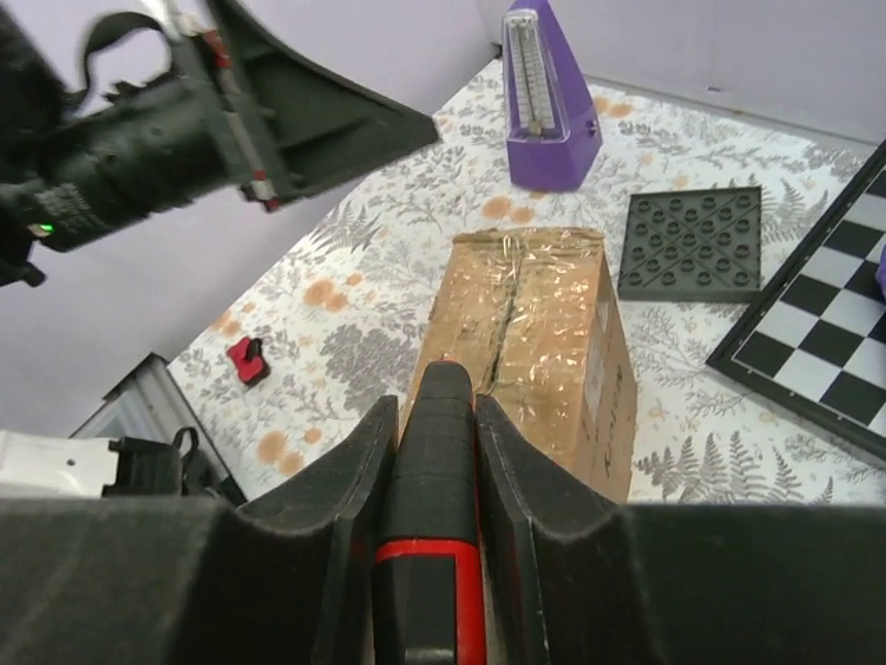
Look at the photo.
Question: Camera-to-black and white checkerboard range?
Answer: 0.450 metres

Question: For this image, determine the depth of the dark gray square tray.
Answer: 0.542 metres

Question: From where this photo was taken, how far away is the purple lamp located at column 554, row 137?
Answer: 0.629 metres

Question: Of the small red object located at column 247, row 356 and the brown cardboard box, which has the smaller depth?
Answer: The brown cardboard box

